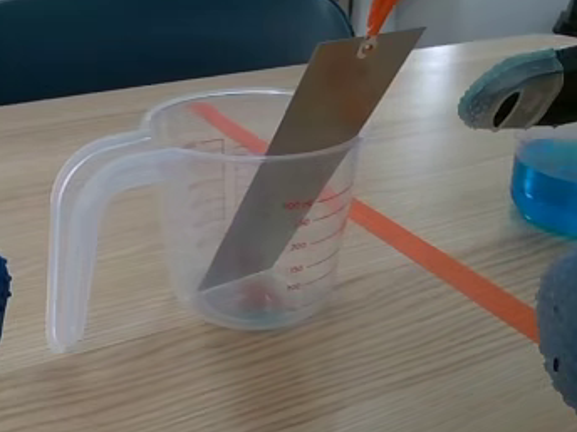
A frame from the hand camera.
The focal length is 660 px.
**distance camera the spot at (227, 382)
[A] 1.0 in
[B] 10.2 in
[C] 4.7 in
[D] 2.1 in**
[B] 10.2 in

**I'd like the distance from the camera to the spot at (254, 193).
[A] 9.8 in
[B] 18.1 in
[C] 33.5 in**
[A] 9.8 in

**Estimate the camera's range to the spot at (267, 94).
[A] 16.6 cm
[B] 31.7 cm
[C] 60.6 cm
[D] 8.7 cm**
[B] 31.7 cm

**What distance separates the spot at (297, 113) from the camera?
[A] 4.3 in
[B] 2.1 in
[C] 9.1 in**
[C] 9.1 in

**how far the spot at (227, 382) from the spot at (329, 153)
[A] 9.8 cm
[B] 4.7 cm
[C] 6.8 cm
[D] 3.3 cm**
[A] 9.8 cm

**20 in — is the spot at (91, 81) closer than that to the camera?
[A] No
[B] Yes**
[A] No

